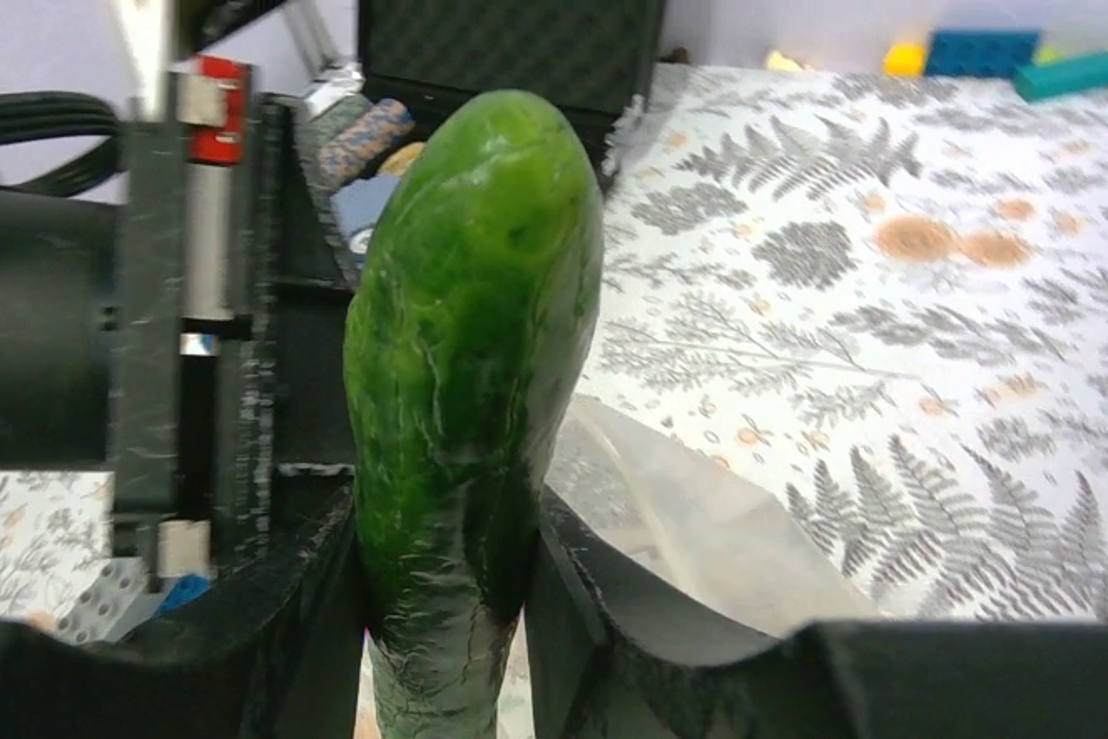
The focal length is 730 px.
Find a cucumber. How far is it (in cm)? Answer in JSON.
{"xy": [473, 313], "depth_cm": 7.2}
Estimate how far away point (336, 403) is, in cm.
15.8
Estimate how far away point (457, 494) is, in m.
0.09
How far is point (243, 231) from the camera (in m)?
0.13
